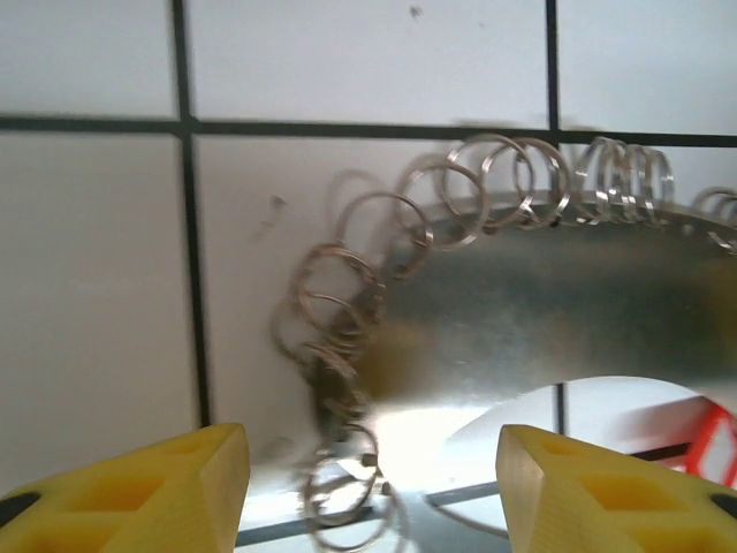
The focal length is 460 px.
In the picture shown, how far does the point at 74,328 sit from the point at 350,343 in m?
0.063

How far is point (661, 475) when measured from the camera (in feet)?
0.226

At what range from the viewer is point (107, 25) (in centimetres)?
9.9

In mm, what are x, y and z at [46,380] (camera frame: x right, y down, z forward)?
(-70, 22, 99)

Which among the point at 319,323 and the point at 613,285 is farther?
the point at 613,285

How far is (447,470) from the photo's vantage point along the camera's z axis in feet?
0.411

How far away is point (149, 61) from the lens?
0.333 feet

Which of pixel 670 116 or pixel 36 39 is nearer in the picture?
pixel 36 39

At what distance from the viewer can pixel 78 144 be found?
9.9 centimetres

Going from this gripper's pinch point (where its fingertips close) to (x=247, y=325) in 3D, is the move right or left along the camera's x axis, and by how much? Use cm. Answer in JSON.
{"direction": "left", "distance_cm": 3.0}

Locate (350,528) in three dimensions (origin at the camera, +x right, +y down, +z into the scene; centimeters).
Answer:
(-0.4, 6.5, 11.9)

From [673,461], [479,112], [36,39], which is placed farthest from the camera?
[673,461]

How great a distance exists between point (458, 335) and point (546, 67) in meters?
0.080

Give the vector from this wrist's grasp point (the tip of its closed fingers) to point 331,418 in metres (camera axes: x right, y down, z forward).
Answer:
(-0.010, 0.001, 0.023)

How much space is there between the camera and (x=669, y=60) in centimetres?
13.9

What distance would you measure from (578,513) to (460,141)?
92mm

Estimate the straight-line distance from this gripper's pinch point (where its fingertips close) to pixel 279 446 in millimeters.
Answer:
31

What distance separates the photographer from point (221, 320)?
0.355ft

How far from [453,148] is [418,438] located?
79 millimetres

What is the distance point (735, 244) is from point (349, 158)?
13.0 centimetres

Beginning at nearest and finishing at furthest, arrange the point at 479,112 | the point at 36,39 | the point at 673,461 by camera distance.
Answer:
the point at 36,39
the point at 479,112
the point at 673,461

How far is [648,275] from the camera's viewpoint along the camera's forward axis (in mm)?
140

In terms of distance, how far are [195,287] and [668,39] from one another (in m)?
0.157

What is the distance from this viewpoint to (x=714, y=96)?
0.145m

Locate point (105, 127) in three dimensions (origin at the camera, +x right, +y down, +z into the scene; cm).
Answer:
(-5.8, -3.4, 10.0)

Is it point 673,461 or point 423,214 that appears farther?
point 673,461

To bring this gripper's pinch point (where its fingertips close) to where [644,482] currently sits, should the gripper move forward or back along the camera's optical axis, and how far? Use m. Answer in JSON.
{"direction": "back", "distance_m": 0.024}
